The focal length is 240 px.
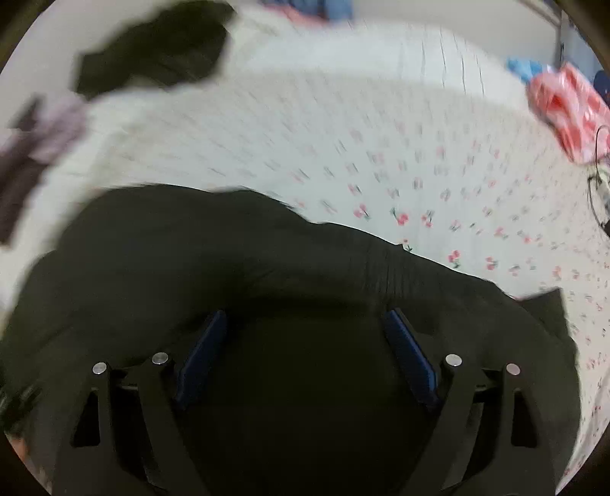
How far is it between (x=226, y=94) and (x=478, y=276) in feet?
1.539

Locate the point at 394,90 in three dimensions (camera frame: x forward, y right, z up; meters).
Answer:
(0.329, 0.164, 0.281)

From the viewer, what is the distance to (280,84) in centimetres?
35.6

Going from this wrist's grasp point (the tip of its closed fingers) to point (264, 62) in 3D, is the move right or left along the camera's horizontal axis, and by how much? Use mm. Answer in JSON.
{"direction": "left", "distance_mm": 95}

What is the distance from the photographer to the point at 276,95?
13.10 inches

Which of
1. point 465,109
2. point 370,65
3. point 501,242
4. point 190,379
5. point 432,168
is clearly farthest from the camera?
point 370,65

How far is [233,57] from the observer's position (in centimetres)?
43.2

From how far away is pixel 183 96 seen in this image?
0.373m

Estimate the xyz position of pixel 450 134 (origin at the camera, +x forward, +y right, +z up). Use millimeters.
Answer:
(261, 212, 163)

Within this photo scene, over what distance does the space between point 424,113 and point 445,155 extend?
0.104 metres

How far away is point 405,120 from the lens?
0.281 metres

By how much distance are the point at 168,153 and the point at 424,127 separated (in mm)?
364

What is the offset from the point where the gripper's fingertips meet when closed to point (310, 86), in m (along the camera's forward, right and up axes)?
(0.215, 0.012, 0.320)

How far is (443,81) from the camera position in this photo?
13.99 inches

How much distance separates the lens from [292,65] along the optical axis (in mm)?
403

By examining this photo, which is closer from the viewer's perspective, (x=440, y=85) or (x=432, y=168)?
(x=432, y=168)

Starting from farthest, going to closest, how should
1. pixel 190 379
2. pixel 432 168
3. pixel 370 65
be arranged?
1. pixel 370 65
2. pixel 432 168
3. pixel 190 379

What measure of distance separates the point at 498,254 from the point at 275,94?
0.392 metres

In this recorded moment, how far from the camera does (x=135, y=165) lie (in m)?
0.264

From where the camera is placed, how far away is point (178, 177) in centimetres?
24.4

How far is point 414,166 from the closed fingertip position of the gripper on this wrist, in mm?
210

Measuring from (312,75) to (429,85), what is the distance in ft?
0.795

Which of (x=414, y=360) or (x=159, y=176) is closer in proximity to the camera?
(x=414, y=360)

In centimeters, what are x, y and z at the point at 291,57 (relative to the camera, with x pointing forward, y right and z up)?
(42.9, -2.8, 45.5)

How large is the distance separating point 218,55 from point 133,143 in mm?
320

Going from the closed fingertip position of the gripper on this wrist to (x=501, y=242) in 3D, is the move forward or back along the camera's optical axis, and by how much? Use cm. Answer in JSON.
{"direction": "forward", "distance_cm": 4.9}

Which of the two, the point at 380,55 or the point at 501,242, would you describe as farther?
the point at 380,55
